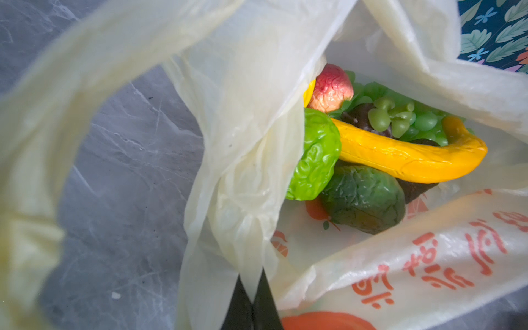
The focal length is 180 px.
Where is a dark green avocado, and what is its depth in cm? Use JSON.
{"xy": [363, 197], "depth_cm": 14.7}
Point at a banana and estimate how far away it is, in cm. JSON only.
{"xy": [400, 159], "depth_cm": 15.9}
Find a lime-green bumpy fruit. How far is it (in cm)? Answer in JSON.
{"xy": [314, 154], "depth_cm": 12.2}
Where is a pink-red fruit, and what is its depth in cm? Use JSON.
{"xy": [331, 88], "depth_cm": 17.7}
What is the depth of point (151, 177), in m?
0.151
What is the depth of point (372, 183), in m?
0.148
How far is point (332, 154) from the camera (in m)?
0.129
